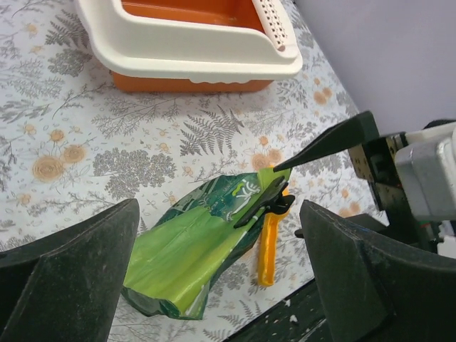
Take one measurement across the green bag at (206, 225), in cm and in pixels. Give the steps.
Real size ≈ 23.2 cm
Edge pixels: (144, 314), (242, 174)
Size in the image = √((242 - 144)² + (314 - 174)²) = 171 px
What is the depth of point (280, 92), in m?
0.656
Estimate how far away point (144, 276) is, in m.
0.247
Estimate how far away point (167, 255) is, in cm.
26.4
